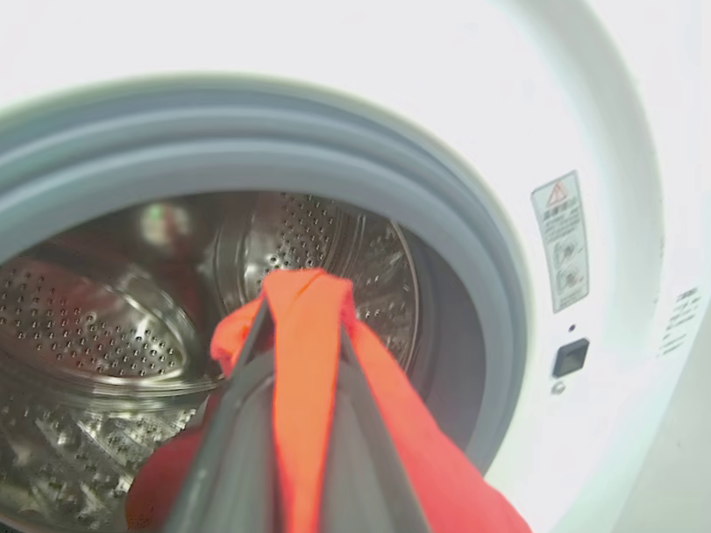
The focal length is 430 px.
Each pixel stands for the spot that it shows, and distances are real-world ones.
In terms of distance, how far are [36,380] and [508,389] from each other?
555 millimetres

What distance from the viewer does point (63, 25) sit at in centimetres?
10.7

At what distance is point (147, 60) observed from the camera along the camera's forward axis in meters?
0.120

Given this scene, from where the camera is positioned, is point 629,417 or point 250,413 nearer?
point 250,413

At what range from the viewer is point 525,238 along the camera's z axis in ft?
0.723

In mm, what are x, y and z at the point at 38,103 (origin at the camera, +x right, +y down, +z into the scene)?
(-89, -46, 112)

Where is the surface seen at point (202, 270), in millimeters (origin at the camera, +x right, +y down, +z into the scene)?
(-203, 6, 559)

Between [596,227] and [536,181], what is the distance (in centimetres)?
5.6

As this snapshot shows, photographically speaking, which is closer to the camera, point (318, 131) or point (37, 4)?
point (37, 4)

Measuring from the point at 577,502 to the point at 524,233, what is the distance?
23.2 centimetres

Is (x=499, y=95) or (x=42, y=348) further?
(x=42, y=348)

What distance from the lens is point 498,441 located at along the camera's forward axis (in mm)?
283

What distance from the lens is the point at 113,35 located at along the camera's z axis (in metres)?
0.113

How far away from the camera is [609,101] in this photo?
7.58 inches

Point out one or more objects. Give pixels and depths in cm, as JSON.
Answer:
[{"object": "drum", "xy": [80, 319], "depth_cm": 51.7}]

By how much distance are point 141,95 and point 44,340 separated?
0.529 metres

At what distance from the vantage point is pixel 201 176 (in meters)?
0.138

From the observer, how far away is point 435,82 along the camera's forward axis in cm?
16.3
